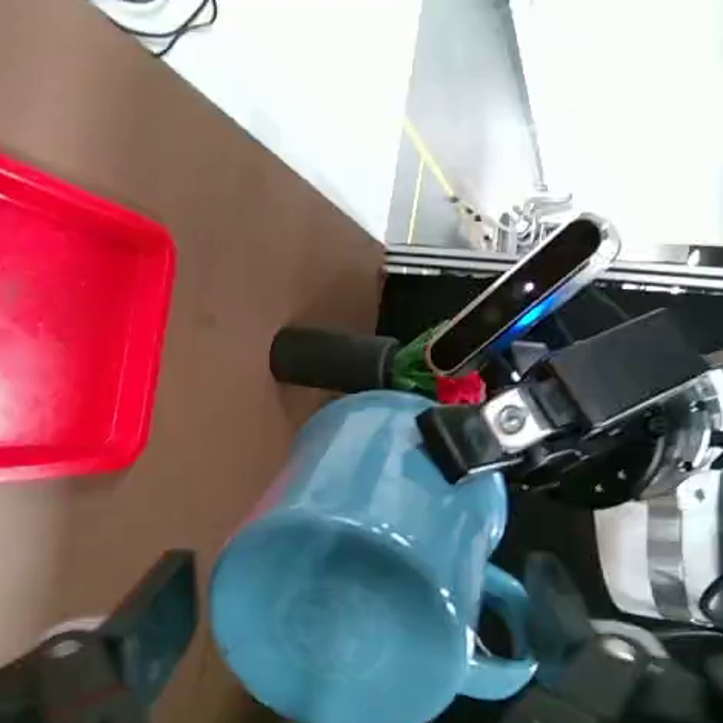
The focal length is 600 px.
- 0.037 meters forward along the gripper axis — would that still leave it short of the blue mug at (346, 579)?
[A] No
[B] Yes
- [A]
